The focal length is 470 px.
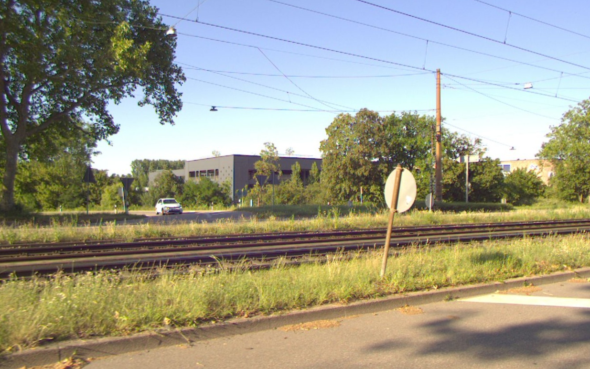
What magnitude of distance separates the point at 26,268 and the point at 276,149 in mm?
60731

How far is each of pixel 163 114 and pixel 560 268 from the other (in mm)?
27692

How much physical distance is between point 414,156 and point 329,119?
451 inches

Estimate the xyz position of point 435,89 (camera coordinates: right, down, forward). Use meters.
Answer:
(12.08, -7.88, 41.59)

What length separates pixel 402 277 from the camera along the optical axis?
252 inches

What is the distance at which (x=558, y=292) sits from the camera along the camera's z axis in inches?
271

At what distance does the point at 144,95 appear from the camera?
100 ft

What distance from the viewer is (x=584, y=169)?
65.3 metres

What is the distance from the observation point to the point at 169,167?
250 feet

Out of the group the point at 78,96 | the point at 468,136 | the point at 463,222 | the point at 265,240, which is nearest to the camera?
the point at 265,240

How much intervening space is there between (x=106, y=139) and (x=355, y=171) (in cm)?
3496

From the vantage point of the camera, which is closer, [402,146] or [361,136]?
[361,136]

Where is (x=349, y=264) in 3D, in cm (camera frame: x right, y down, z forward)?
(81, 117, 723)

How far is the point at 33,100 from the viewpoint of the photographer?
25208 mm

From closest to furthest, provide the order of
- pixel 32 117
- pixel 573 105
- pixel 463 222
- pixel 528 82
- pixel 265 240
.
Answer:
pixel 265 240 < pixel 463 222 < pixel 32 117 < pixel 528 82 < pixel 573 105

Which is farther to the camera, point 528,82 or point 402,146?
point 402,146

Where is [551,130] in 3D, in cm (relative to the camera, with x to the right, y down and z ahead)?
(3667, -740, 7049)

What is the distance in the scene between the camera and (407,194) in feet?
21.0

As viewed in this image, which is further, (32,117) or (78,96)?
(32,117)

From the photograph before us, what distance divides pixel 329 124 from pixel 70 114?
3379 cm

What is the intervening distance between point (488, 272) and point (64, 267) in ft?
22.3

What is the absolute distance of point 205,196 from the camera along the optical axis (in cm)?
7322

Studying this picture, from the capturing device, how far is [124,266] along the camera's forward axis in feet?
27.1
